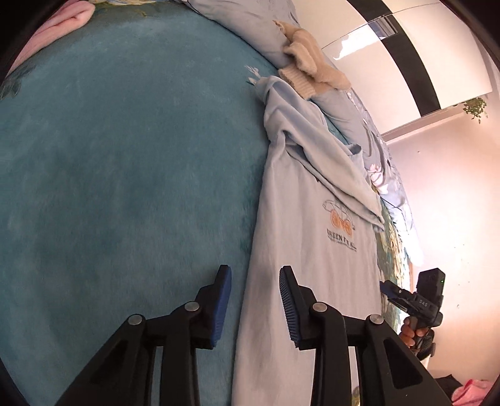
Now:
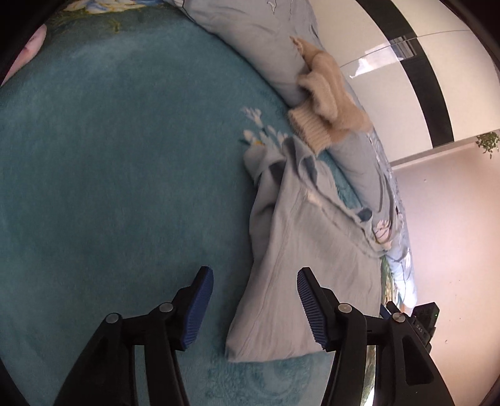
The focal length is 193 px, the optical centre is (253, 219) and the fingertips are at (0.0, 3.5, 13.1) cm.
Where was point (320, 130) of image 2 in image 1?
[305, 83]
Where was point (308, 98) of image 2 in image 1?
[293, 61]
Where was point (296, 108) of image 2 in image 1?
[284, 68]
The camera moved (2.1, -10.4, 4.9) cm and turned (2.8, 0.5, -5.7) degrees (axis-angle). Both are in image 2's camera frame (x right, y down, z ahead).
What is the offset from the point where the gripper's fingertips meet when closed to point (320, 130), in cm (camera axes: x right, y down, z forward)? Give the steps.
Match in image 1: (305, 83)
Lens distortion: too large to triangulate
Depth ≈ 26.4 cm
Right of the camera ≈ 10.3 cm
Down from the camera ≈ -13.9 cm
From the fingertips = (right, down, depth) - fingertips = (10.3, -13.9, 26.4) - (0.0, 3.5, 13.1) = (10.3, -17.4, 13.3) cm
Between the fingers? no
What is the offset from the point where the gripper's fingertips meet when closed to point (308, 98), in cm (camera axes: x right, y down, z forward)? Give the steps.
Match in image 1: (293, 61)
Lens distortion: too large to triangulate
Depth ≈ 24.4 cm
Right of the camera ≈ 8.4 cm
Down from the camera ≈ -18.5 cm
From the fingertips = (right, down, depth) - fingertips = (8.4, -18.5, 24.4) - (0.0, 3.5, 13.1) = (8.4, -22.0, 11.3) cm
Between the fingers? no
